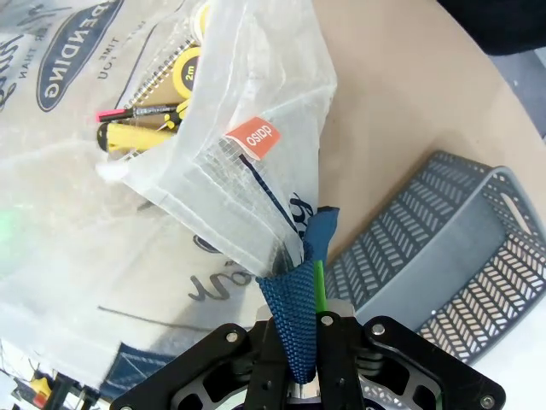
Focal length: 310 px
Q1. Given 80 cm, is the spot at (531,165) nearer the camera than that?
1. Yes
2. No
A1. 1.

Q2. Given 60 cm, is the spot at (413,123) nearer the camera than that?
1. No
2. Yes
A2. 2.

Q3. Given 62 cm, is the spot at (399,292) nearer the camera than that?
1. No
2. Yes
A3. 2.

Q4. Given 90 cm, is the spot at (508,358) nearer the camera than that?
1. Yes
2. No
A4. 1.

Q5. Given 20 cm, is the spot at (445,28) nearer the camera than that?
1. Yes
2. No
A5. 2.

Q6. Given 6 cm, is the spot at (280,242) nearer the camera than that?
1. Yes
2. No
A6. 2.

